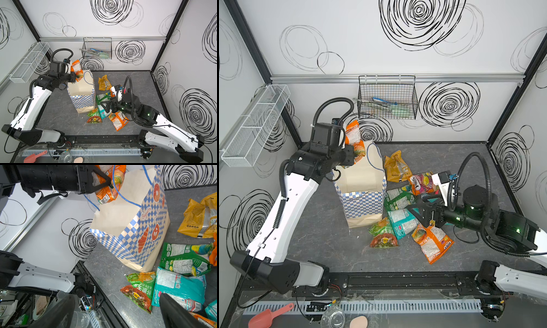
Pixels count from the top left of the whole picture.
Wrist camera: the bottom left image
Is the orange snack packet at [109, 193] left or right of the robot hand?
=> Left
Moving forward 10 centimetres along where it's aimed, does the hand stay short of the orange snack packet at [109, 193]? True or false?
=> True
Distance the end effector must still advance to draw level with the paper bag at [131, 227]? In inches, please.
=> 6.3 inches
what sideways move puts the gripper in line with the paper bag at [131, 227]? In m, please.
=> 0.039 metres to the right
